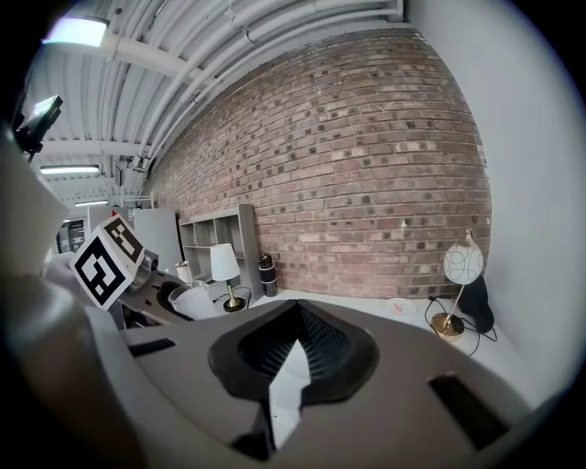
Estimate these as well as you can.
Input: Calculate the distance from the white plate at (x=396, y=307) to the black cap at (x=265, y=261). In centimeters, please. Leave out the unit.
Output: 73
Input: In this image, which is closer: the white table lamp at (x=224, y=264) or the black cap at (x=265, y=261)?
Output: white table lamp
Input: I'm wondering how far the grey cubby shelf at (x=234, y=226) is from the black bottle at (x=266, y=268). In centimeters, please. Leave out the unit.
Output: 42
